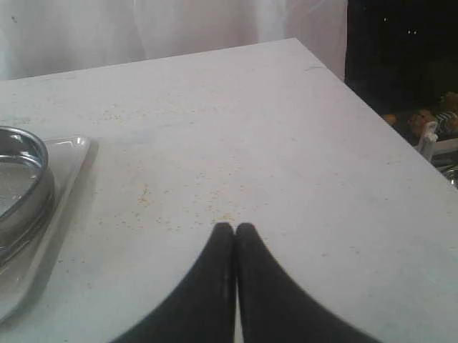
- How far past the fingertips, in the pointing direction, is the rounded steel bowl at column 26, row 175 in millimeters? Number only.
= 270
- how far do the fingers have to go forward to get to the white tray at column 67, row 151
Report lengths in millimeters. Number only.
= 324
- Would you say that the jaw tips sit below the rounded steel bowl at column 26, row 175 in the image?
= yes
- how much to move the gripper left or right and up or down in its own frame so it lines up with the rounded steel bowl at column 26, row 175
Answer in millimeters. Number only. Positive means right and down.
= (-226, 85)
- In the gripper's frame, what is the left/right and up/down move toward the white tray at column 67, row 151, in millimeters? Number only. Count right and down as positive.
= (-201, 77)
